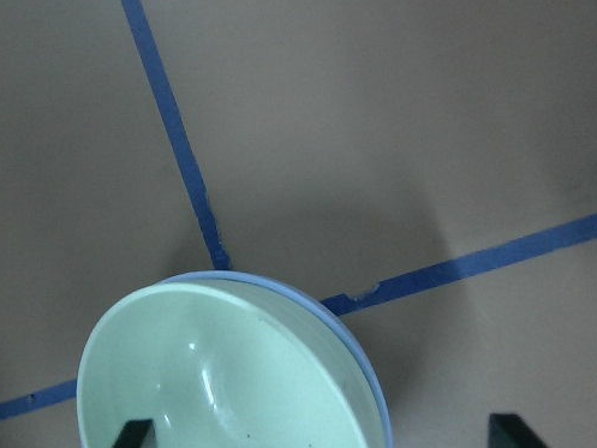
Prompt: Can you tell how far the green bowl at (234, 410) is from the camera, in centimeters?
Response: 27.2cm

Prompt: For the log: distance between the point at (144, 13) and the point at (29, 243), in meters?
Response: 0.139m

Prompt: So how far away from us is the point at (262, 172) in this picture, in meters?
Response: 0.271m

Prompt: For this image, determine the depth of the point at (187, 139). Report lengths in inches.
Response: 11.0in

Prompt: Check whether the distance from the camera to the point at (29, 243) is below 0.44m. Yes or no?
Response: yes

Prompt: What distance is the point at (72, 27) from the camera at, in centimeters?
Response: 28.8cm

